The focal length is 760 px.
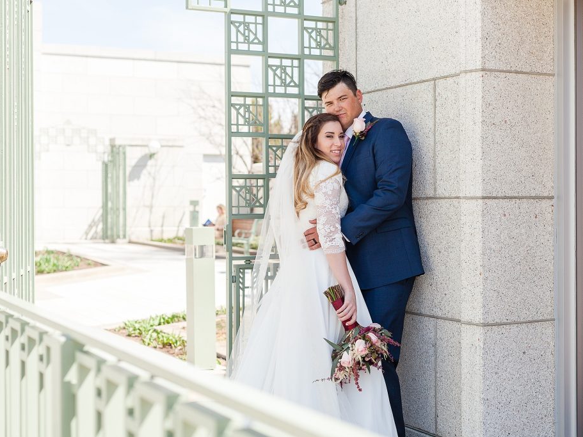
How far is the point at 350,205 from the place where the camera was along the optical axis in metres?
4.26

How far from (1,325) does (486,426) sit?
242cm

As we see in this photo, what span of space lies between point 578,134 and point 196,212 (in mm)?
20069

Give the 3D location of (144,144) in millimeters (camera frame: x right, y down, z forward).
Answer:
(-5104, -2587, 26570)

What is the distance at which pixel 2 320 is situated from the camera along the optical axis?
2930 millimetres

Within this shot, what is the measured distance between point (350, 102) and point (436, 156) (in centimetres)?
59

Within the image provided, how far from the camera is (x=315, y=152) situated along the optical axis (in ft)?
13.5

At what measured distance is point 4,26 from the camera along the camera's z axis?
477 centimetres

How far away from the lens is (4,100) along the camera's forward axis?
4718 millimetres

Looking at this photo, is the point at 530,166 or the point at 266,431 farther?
the point at 530,166

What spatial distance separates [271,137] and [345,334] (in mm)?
1669

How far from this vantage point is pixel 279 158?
531cm

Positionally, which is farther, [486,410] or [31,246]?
[31,246]

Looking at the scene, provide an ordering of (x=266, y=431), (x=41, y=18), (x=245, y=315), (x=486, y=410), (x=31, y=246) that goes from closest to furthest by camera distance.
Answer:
(x=266, y=431), (x=486, y=410), (x=245, y=315), (x=31, y=246), (x=41, y=18)

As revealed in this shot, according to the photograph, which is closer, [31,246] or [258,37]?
[258,37]

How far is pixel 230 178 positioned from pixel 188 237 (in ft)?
7.22

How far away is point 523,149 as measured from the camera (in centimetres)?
396

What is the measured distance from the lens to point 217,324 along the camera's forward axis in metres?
10.1

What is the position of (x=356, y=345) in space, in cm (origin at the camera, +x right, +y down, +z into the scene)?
(33, 64, 382)

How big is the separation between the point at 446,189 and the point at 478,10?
95 cm

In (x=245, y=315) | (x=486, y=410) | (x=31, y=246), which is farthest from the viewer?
(x=31, y=246)

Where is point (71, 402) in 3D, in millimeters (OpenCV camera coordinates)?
(-625, 521, 2169)

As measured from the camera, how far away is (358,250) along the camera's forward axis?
4.24 metres
